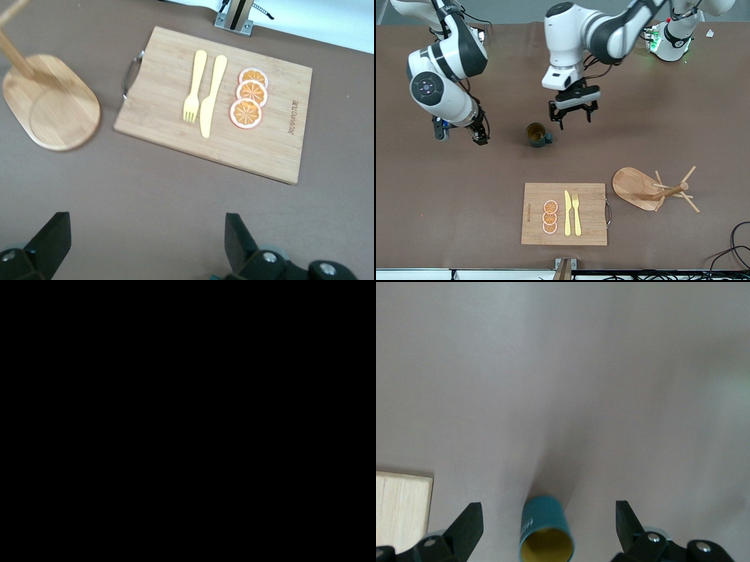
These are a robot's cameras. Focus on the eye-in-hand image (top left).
The fingertips would draw level with the bamboo cutting board near (169, 108) after a forward move of 13 inches.
The wooden peg stand near (54, 108) lies roughly 15 inches from the fingertips.
Horizontally, the bamboo cutting board near (169, 108) is offset from the gripper to the right.
To line up on the bamboo cutting board near (169, 108), the camera view shows the gripper should go up.
